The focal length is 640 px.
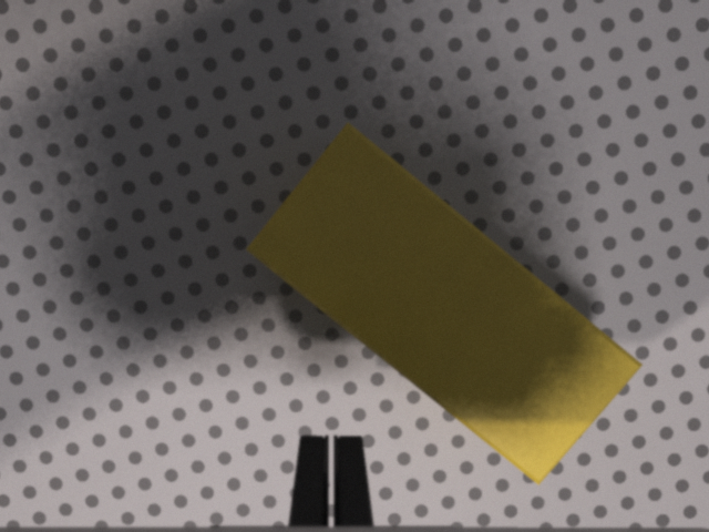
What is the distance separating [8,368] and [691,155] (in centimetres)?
21.9

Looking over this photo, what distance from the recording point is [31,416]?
197 millimetres

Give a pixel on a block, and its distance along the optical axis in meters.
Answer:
(443, 304), 0.161 meters

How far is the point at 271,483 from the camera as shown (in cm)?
20.1

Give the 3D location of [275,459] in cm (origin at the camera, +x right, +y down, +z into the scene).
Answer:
(-2.5, 6.1, 20.0)

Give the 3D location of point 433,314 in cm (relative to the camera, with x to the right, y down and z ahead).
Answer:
(2.0, 1.2, 16.1)

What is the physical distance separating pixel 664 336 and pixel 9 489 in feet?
0.69

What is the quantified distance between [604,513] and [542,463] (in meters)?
0.06

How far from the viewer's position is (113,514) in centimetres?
20.0

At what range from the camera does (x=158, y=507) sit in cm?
20.0

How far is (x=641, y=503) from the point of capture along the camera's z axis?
0.20m

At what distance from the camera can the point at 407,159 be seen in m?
0.19

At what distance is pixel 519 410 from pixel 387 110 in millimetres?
94

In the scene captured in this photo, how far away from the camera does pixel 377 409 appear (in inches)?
7.86

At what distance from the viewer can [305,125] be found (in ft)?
0.63
